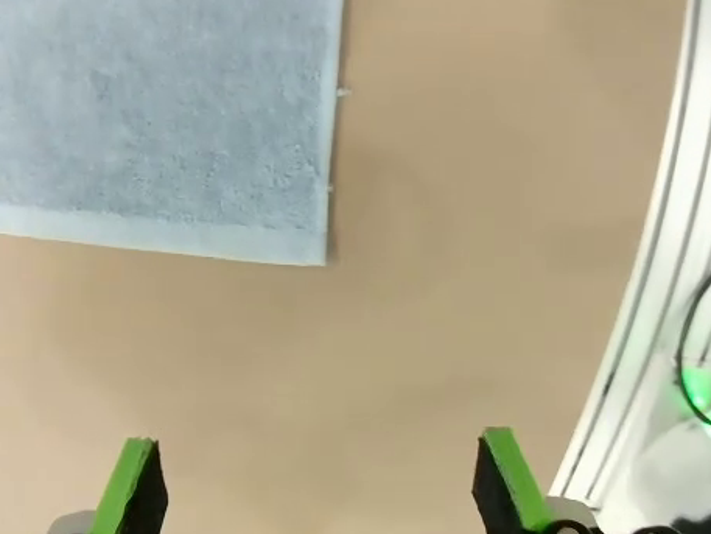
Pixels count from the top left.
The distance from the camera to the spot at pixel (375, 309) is 30.2 cm.
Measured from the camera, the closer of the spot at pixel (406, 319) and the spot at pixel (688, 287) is the spot at pixel (406, 319).
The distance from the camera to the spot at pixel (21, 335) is 33.8 cm.
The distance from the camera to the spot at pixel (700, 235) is 40.4 cm.
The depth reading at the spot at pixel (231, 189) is 28.3 cm.
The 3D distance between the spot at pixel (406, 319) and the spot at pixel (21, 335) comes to 25.9 cm.
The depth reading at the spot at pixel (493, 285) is 28.9 cm.
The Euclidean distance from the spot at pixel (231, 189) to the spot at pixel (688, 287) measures 37.8 cm.
